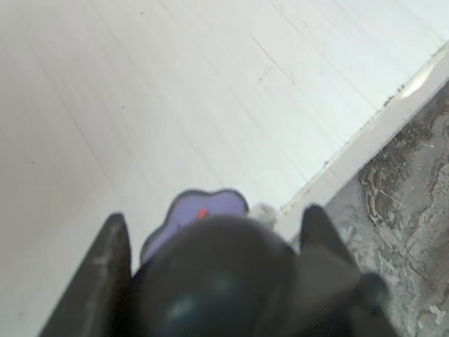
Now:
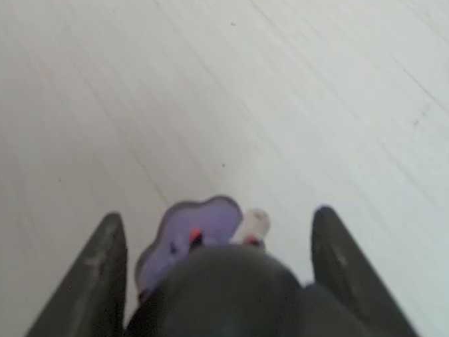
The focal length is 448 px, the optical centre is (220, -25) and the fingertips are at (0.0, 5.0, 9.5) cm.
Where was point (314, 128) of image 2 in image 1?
[190, 83]
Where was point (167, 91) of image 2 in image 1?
[91, 60]
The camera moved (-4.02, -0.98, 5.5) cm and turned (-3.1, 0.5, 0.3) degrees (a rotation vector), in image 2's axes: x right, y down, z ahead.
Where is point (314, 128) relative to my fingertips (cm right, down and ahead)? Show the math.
In image 1: (190, 83)
Lens distortion: small
Corrected for the turn = (190, 83) rotated by (3.1, -0.5, -0.3) degrees = (187, 58)
Parallax in x = 187 - 314 = -127 px
Pixels from centre = 187 - 220 = -33 px
Depth = (focal length · move right - pixels from centre · move ahead) / parallax = (448 · (-4.02) - (-33) · 5.5) / (-127) = (-1800.96 - (-181.5)) / (-127) = -1619.46 / (-127) = 12.8 cm
Right of the camera ≈ 2.7 cm
Down from the camera ≈ 4.1 cm
From the fingertips = (right, down, depth) - fingertips = (2.7, 4.1, 12.8) - (0.0, 5.0, 9.5) = (2.7, -0.9, 3.3) cm
Would the fingertips close on that exact spot? no
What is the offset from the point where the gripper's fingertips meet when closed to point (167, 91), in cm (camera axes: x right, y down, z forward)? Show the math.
In image 1: (91, 60)
Lens distortion: small
Corrected for the turn = (91, 60) rotated by (3.1, -0.5, -0.3) degrees = (88, 36)
Parallax in x = 88 - 167 = -79 px
Pixels from centre = 88 - 220 = -132 px
Depth = (focal length · move right - pixels from centre · move ahead) / parallax = (448 · (-4.02) - (-132) · 5.5) / (-79) = (-1800.96 - (-726)) / (-79) = -1074.96 / (-79) = 13.6 cm
Right of the camera ≈ -1.6 cm
Down from the camera ≈ 3.3 cm
From the fingertips = (right, down, depth) - fingertips = (-1.6, 3.3, 13.6) - (0.0, 5.0, 9.5) = (-1.6, -1.7, 4.1) cm
Would the fingertips close on that exact spot? no
